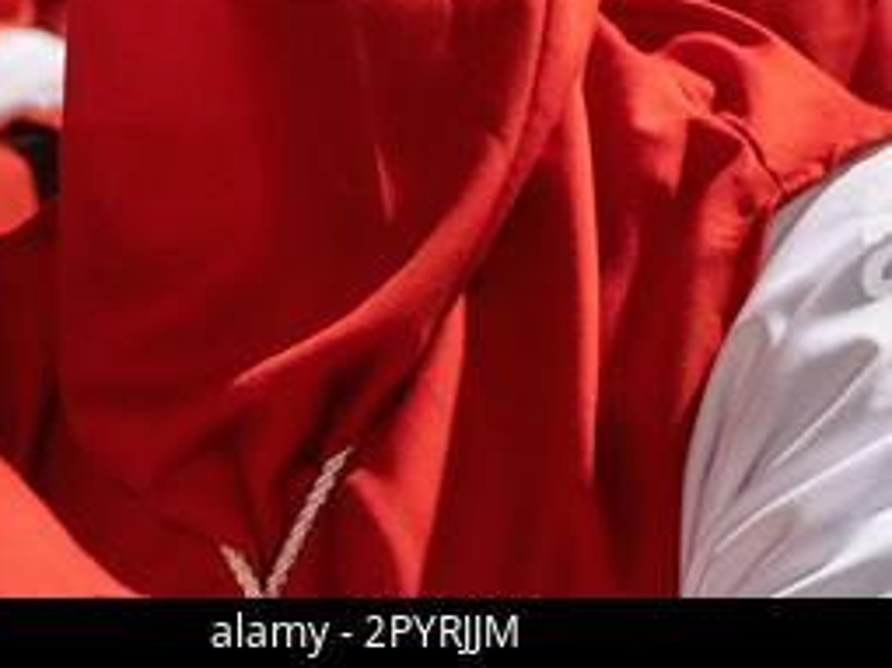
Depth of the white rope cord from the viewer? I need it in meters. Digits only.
1.105
